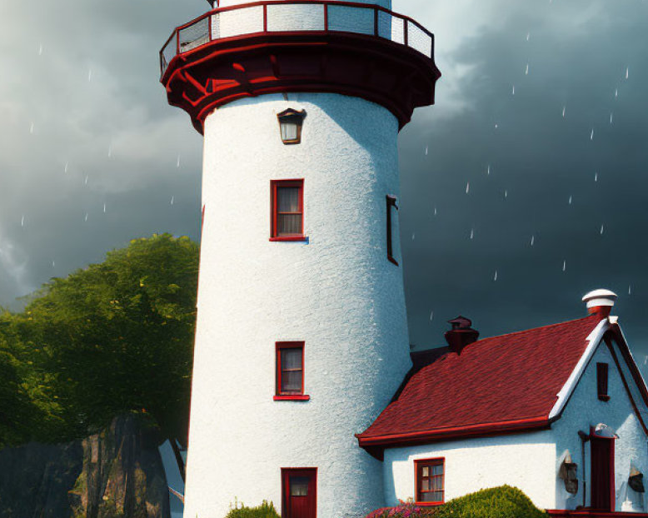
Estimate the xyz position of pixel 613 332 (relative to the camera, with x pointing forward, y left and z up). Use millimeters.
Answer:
(25091, -7447, -1896)

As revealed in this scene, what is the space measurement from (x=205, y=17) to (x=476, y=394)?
13773mm

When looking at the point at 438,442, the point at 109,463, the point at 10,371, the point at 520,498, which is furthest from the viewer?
the point at 109,463

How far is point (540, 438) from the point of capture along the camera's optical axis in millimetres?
22928

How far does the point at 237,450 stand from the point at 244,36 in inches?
471

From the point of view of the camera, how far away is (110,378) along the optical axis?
42.7 meters

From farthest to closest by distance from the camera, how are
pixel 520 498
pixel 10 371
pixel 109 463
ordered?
pixel 109 463 → pixel 10 371 → pixel 520 498

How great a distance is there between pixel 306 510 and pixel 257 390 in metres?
3.58

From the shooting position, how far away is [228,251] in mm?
28559

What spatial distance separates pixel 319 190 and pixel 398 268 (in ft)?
13.2

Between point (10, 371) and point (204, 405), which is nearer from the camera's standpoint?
point (204, 405)

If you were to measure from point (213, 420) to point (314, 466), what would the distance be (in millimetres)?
3293

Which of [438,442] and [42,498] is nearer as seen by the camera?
[438,442]

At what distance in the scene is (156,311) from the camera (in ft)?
141

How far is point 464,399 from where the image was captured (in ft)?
85.9

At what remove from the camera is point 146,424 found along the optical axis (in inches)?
1793

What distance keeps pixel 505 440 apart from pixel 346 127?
10.5 metres

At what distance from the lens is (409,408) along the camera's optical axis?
27.5 meters

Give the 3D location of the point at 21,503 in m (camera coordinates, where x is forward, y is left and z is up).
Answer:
(49.90, 15.72, -12.70)

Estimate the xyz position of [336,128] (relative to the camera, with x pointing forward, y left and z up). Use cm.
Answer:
(2874, -36, 388)

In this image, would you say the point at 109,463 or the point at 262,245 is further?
the point at 109,463

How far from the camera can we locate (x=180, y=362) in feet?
141

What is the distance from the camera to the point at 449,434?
2494cm
